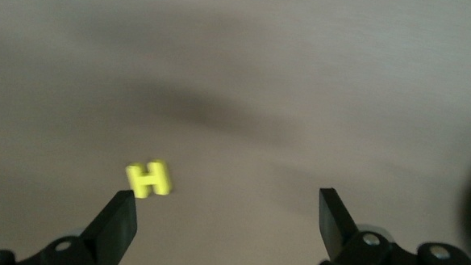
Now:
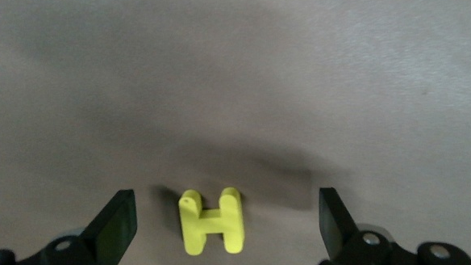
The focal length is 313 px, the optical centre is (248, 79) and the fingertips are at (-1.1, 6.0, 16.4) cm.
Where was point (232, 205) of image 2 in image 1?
[159, 168]
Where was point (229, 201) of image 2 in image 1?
[158, 166]
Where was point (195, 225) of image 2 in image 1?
[139, 180]
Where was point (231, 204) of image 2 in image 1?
[159, 167]
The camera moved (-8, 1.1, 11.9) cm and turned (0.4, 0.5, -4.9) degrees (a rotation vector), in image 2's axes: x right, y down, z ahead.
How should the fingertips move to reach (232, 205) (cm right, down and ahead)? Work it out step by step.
In image 1: (159, 168)
Lens distortion: small
Without the rotation = (159, 168) rotated by (-0.4, -0.5, 4.9) degrees = (148, 163)
Parallax in x = 148 - 232 = -84 px
Pixels from centre = 148 - 248 = -100 px
Depth = (focal length · move right - pixels from centre · move ahead) / parallax = (313 · (-8) - (-100) · 11.9) / (-84) = (-2504 - (-1190)) / (-84) = -1314 / (-84) = 15.6 cm
Right of the camera = (x - centre x) · depth / focal length = (232 - 248) · 15.6 / 313 = -0.8 cm
Down from the camera = (y - centre y) · depth / focal length = (205 - 79) · 15.6 / 313 = 6.3 cm
Offset = (right, down, depth) - fingertips = (-0.8, 6.3, 15.6) - (-1.1, 6.0, 16.4) = (0.3, 0.3, -0.8) cm
Between the fingers? yes
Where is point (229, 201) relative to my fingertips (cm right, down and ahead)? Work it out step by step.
In image 1: (158, 166)
Lens distortion: small
Without the rotation = (158, 166) rotated by (-0.4, -0.5, 4.9) degrees = (148, 160)
Parallax in x = 148 - 229 = -81 px
Pixels from centre = 148 - 248 = -100 px
Depth = (focal length · move right - pixels from centre · move ahead) / parallax = (313 · (-8) - (-100) · 11.9) / (-81) = (-2504 - (-1190)) / (-81) = -1314 / (-81) = 16.2 cm
Right of the camera = (x - centre x) · depth / focal length = (229 - 248) · 16.2 / 313 = -1.0 cm
Down from the camera = (y - centre y) · depth / focal length = (201 - 79) · 16.2 / 313 = 6.3 cm
Offset = (right, down, depth) - fingertips = (-1.0, 6.3, 16.2) - (-1.1, 6.0, 16.4) = (0.1, 0.3, -0.2) cm
Between the fingers? yes
